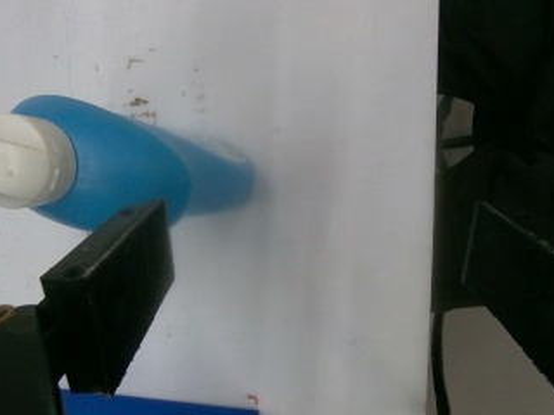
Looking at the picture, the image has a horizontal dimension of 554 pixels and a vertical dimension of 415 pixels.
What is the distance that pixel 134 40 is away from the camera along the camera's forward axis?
31.1cm

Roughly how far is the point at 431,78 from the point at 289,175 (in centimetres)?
13.0

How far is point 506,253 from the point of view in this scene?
8.4cm

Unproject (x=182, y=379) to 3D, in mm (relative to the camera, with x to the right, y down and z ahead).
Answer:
(-85, 155, 338)

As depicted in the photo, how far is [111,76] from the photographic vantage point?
0.317 meters

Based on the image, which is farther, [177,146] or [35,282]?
[35,282]

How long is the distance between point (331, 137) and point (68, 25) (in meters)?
0.242

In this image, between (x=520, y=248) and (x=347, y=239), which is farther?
(x=347, y=239)

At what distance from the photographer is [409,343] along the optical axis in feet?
0.994

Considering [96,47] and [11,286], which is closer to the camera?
[96,47]

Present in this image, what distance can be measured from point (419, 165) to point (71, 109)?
23.8cm

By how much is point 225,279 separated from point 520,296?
0.865 feet

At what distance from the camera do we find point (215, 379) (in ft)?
1.091

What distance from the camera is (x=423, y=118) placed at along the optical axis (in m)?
0.285

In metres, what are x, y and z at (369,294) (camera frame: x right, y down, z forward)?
(0.075, 0.071, 0.304)

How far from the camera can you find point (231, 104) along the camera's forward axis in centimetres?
30.5

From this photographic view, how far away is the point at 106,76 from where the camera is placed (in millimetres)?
318
